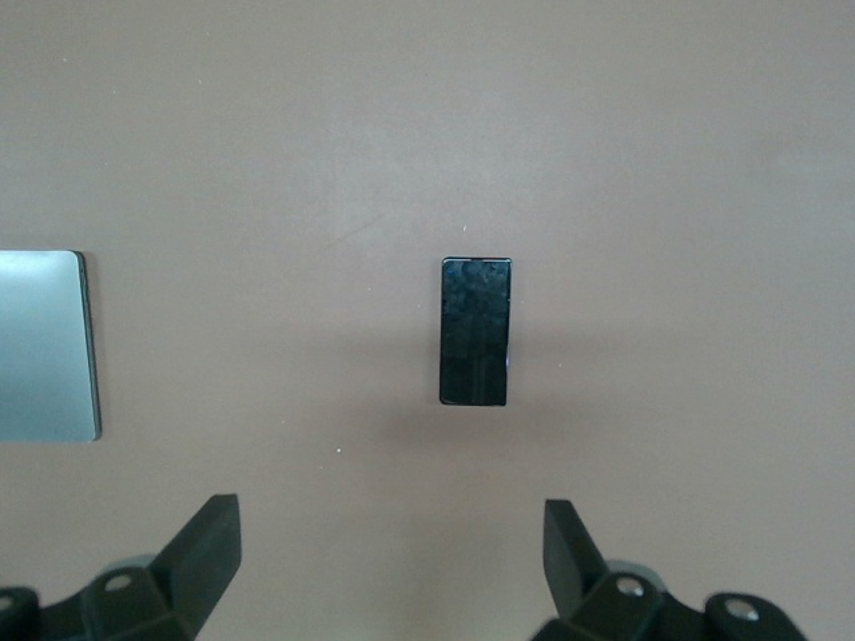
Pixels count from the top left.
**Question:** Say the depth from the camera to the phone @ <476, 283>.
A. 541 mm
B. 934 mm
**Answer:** A.

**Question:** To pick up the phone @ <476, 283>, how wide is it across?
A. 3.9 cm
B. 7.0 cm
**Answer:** B.

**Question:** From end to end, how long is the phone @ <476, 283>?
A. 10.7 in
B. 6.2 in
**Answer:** B.

